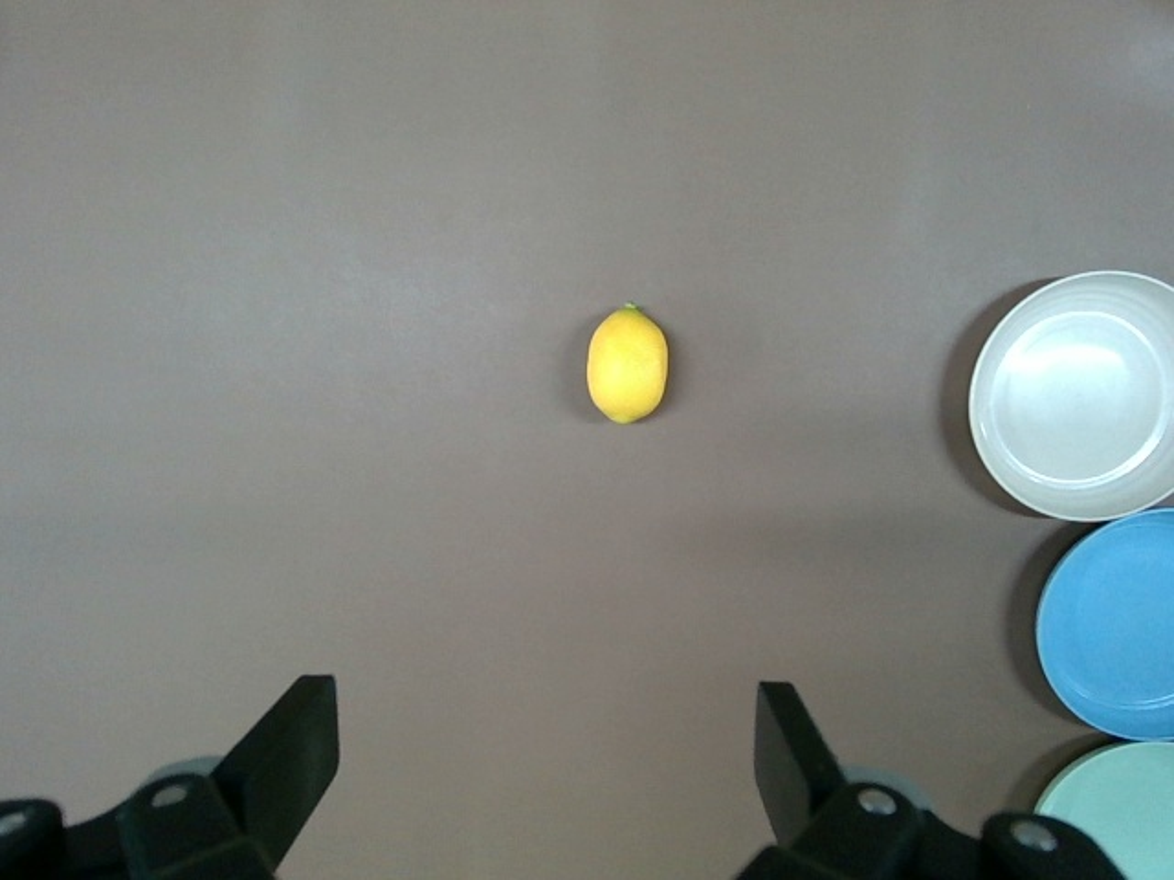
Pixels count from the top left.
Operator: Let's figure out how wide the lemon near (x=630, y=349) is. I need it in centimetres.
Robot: approximately 6.0 centimetres
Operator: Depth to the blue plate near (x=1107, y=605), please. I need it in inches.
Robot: approximately 23.3 inches
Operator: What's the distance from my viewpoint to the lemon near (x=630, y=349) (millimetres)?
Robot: approximately 534 millimetres
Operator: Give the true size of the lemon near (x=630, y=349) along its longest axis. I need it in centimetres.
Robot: approximately 9.3 centimetres
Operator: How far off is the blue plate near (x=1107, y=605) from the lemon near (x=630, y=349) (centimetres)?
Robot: approximately 45.8 centimetres
